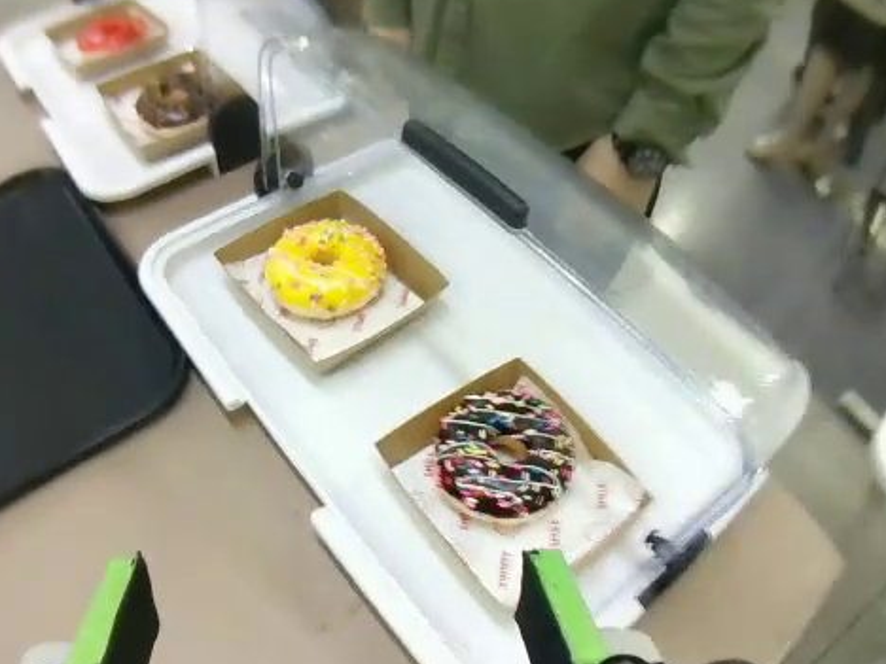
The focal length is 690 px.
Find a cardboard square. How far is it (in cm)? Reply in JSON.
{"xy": [602, 500], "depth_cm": 39.9}
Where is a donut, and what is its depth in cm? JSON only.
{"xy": [506, 489], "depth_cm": 40.1}
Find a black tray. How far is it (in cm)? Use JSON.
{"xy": [40, 390], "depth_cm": 53.4}
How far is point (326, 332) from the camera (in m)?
0.523
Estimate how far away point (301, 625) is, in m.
0.401
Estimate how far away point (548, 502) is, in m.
0.401
